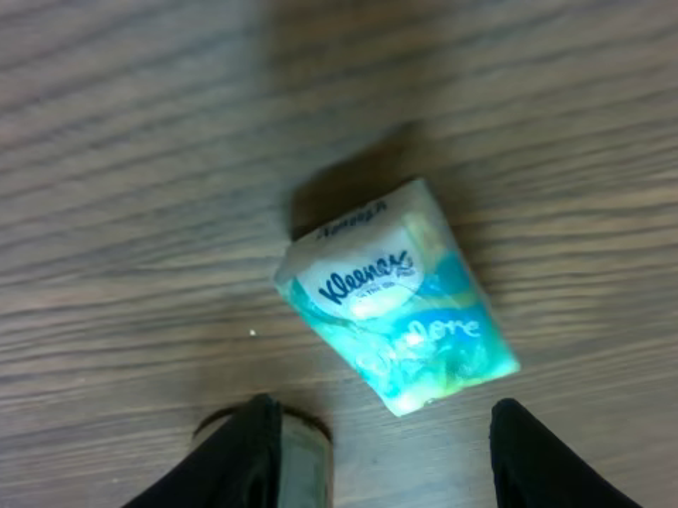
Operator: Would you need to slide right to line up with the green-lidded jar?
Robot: no
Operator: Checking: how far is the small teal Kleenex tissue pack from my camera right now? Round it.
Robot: 0.14m
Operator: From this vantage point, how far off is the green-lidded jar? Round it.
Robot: 0.19m
